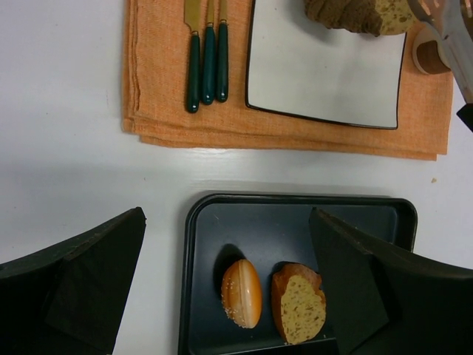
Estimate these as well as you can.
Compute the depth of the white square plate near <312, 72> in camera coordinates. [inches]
I'd estimate 13.7 inches.
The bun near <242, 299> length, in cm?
7.9 centimetres, roughly.
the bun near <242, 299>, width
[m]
0.046 metres wide.
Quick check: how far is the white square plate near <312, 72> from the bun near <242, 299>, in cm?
approx 28.0 centimetres
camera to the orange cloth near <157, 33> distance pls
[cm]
It's roughly 29.3 centimetres from the lens.
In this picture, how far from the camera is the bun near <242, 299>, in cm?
Somewhere near 32.9 centimetres.
